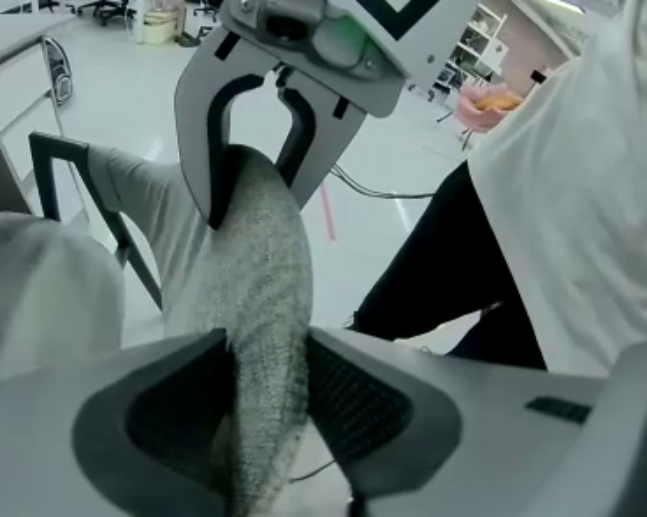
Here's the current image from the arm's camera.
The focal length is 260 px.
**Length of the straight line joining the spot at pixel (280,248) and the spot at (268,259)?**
0.7 centimetres

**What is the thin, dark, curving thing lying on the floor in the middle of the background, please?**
A black cable

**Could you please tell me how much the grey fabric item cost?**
The photo can't show what the grey fabric item cost.

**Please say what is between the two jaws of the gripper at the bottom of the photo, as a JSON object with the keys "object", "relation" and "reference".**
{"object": "grey fabric item", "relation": "between", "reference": "jaws of the gripper at the bottom"}

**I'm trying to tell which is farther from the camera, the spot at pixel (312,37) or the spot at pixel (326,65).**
The spot at pixel (326,65)

